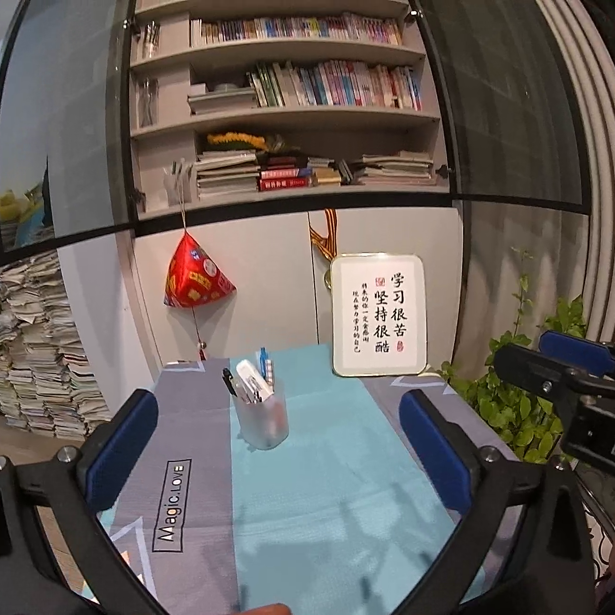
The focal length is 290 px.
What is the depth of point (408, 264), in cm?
54.3
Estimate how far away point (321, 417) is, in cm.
45.7
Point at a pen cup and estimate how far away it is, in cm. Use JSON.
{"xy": [263, 421], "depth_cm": 38.2}
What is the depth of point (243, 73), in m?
0.79
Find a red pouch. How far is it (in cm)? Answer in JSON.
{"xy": [195, 280], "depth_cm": 68.3}
